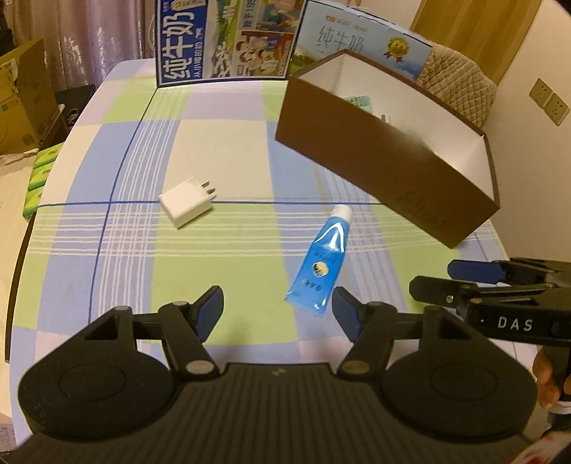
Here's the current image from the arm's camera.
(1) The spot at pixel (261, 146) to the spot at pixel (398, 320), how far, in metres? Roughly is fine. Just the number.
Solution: 0.35
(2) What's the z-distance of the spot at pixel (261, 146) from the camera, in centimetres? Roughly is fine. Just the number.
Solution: 39
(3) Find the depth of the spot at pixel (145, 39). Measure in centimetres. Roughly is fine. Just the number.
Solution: 100
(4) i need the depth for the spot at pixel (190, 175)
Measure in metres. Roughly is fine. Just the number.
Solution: 0.34
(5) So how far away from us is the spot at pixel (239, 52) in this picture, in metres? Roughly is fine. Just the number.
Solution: 0.43
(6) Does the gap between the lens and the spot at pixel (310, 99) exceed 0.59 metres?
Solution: Nope
